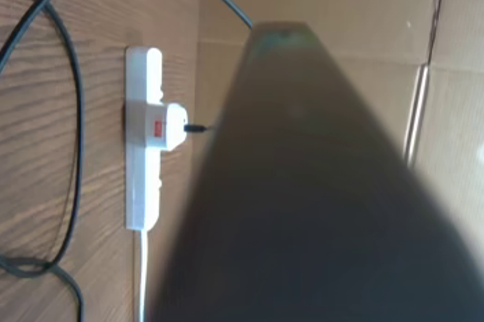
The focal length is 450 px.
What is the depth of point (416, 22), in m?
0.85
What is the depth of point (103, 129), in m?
0.42
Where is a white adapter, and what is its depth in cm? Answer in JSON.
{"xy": [156, 119], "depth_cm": 47.2}
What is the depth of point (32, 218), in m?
0.31
